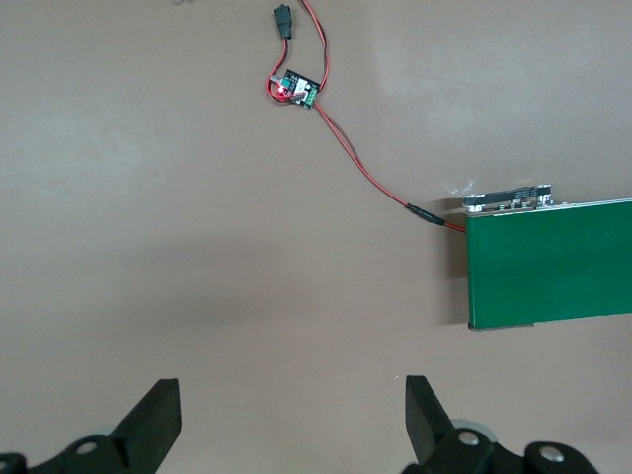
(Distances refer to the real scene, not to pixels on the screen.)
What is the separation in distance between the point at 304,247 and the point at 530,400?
1.413 feet

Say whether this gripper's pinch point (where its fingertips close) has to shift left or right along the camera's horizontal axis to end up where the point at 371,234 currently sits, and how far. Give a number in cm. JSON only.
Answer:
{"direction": "right", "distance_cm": 8.6}

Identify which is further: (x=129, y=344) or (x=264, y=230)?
(x=129, y=344)

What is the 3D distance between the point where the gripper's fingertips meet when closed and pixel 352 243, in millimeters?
398

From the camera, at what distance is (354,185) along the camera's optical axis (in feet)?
1.763

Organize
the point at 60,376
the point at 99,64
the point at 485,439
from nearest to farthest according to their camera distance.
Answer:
the point at 485,439
the point at 99,64
the point at 60,376

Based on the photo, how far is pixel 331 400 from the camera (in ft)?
1.979

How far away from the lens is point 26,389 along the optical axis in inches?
23.98

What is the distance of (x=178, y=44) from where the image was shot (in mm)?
505

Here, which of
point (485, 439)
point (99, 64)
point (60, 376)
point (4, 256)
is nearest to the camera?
point (485, 439)

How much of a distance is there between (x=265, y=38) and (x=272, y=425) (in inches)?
22.65

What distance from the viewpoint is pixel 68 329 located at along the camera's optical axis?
58.8cm

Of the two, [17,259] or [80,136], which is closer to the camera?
[80,136]

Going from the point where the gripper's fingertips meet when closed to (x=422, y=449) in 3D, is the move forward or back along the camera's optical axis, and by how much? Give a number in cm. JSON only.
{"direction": "back", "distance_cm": 3.9}

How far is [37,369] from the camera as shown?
60.2cm

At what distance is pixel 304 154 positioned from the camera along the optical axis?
0.530 metres

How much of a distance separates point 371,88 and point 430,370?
0.425 metres

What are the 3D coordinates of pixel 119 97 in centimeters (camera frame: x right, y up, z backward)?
(-27.3, 19.7, -51.9)

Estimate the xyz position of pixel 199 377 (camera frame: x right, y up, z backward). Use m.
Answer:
(-0.188, -0.215, -0.600)

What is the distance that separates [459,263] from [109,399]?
58.9 centimetres

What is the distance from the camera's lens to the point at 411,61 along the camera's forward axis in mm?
504

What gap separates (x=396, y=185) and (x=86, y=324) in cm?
51.4

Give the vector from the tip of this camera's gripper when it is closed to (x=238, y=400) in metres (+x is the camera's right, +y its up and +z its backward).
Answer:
(-0.118, -0.191, -0.442)

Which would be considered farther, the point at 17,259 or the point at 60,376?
the point at 60,376

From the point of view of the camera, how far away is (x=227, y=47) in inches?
19.87

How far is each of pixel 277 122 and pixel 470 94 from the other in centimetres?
26.2

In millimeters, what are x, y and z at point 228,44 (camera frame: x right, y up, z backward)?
(-120, 260, -504)
